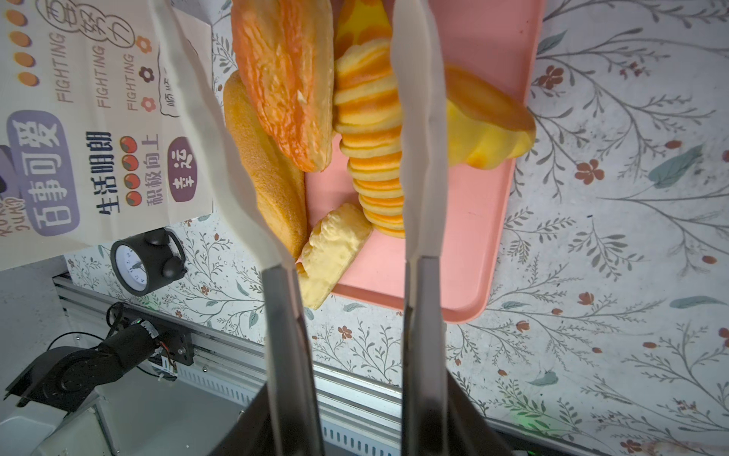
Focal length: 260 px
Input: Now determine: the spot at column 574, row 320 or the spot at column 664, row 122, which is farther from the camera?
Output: The farther one is the spot at column 574, row 320.
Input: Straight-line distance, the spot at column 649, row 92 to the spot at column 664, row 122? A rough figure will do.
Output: Best guess: 0.02 m.
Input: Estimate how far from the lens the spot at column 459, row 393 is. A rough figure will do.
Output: Looks like 0.08 m.
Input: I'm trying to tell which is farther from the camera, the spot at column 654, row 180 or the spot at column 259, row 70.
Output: Farther: the spot at column 654, row 180
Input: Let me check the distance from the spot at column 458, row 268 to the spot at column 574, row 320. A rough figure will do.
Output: Somewhere around 0.11 m.
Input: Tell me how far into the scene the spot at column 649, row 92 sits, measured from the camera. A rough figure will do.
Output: Approximately 0.18 m.
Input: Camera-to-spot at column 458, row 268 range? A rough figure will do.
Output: It's 0.25 m away.
